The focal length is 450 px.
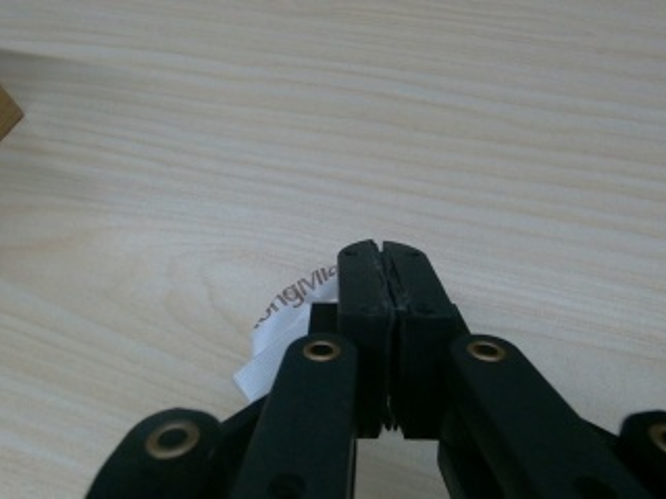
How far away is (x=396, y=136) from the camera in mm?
185

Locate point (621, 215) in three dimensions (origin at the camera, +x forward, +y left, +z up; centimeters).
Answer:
(16.0, -10.3, 1.2)

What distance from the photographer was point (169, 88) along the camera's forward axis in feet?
0.687

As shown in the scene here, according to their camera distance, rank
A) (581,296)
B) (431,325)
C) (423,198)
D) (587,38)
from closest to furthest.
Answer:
(431,325)
(581,296)
(423,198)
(587,38)

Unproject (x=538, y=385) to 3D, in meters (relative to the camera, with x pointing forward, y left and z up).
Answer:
(0.063, -0.029, -0.019)

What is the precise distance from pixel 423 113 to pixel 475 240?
0.213 feet

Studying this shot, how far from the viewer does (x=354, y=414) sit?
0.062 metres

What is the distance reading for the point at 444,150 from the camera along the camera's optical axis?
0.588ft

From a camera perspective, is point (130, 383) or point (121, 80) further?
point (121, 80)

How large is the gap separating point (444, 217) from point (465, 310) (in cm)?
3.7

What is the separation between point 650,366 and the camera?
13.2cm

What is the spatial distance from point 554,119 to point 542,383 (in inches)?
6.14

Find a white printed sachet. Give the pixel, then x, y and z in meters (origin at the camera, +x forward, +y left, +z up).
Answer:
[288, 321], at (0.097, 0.009, -0.015)

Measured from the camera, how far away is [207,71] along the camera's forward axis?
214 mm

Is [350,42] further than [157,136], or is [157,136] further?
[350,42]

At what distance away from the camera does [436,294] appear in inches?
3.25

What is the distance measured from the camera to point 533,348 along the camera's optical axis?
5.39 inches

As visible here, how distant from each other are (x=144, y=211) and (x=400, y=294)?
0.405 ft
